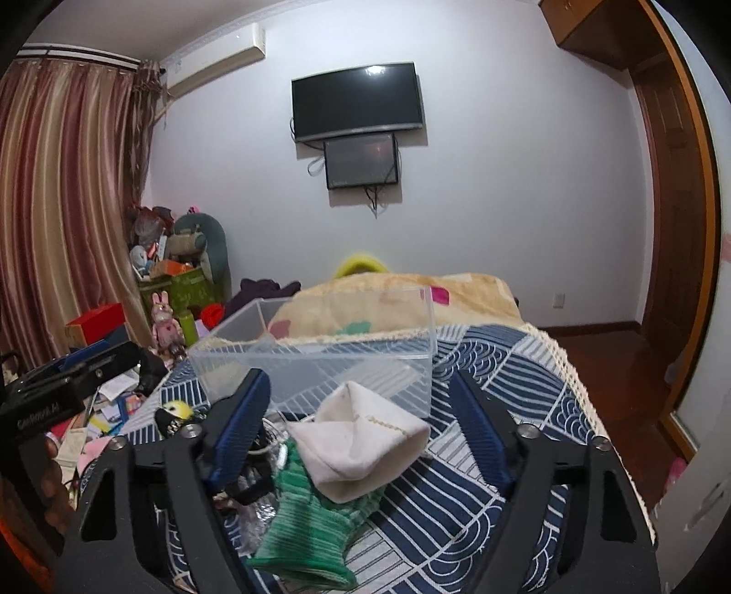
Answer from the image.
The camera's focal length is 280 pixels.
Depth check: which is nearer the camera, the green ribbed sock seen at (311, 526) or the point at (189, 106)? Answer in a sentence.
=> It's the green ribbed sock seen at (311, 526).
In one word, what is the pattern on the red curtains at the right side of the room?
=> Left
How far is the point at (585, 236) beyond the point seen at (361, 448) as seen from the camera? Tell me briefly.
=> Approximately 1.19 m.
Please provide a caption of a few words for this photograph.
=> Gripper view of a cluttered bedroom
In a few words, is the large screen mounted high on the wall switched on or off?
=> It appears switched off
